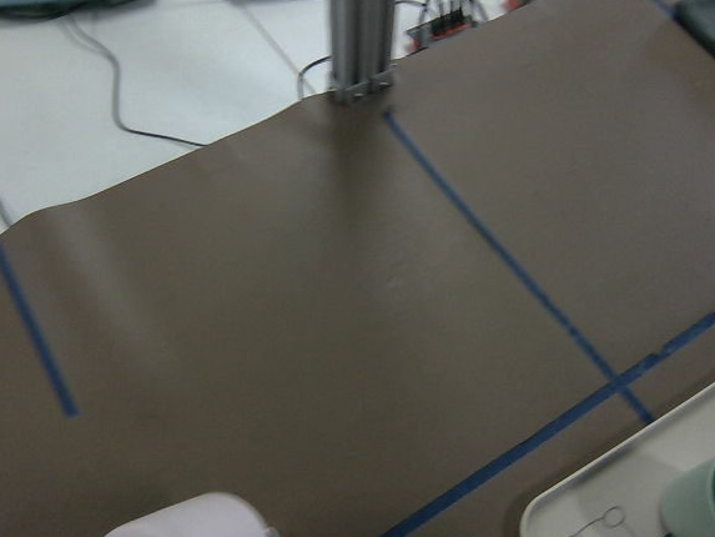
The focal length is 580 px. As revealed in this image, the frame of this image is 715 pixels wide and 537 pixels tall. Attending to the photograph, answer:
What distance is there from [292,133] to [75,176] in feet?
0.935

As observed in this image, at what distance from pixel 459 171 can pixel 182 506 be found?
0.403 m

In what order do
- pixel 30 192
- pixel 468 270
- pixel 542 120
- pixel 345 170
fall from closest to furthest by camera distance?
pixel 468 270 < pixel 345 170 < pixel 542 120 < pixel 30 192

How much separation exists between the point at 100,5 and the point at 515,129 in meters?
0.612

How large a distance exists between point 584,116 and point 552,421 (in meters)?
0.337

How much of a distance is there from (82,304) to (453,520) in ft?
1.166

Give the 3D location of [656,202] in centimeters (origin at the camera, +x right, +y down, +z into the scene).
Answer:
(29.6, -6.5, 58.0)

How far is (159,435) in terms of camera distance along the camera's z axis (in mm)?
452

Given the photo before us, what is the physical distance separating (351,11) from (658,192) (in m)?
0.347

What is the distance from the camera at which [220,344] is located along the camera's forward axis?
0.490 metres

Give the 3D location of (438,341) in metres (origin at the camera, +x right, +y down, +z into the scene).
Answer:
(0.070, 0.063, 0.500)

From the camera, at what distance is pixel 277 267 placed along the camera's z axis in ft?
1.724

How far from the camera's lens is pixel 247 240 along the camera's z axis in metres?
0.537

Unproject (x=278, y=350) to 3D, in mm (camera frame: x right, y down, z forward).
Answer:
(-67, 69, 489)

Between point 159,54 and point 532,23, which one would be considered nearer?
point 532,23

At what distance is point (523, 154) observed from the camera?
600mm

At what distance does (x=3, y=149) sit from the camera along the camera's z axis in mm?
701

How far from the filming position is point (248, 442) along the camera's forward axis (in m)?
0.453

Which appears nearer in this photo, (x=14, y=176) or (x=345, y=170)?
(x=345, y=170)

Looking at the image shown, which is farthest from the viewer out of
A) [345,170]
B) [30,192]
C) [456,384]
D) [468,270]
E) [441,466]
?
[30,192]

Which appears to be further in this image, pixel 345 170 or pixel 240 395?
pixel 345 170

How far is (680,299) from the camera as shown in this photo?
0.531 meters

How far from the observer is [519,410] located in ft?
1.560
